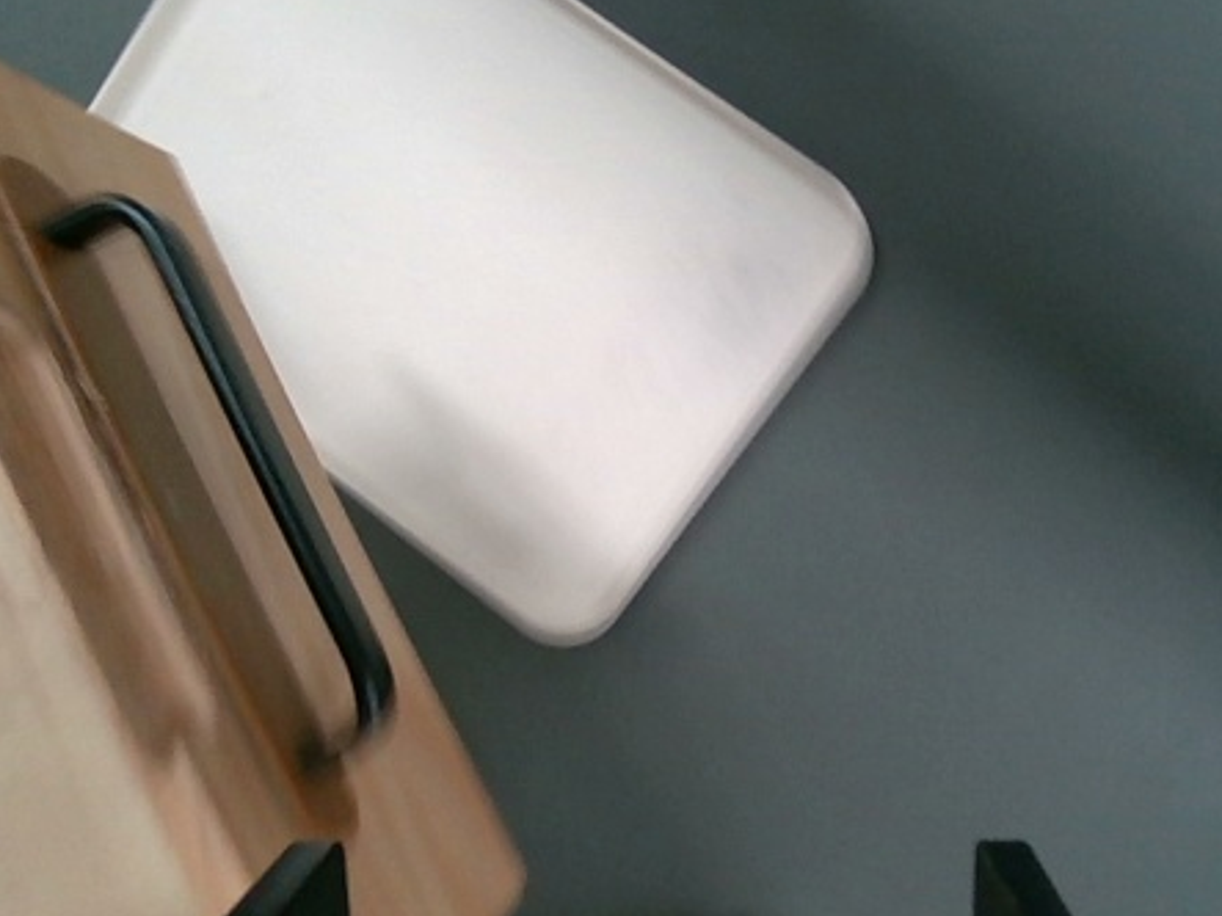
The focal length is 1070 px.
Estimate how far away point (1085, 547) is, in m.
0.52
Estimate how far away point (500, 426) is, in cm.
55.0
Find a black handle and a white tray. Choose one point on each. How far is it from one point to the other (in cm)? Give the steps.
Black handle: at (92, 219), depth ≈ 25.7 cm
White tray: at (542, 277), depth ≈ 54.4 cm
Difference across the image ≈ 7.7 cm
Depth difference = 54.4 - 25.7 = 28.7 cm
Distance = sqrt(difference across the image^2 + depth difference^2) = sqrt(7.7^2 + 28.7^2) = 29.7 cm
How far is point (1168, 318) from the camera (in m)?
0.51
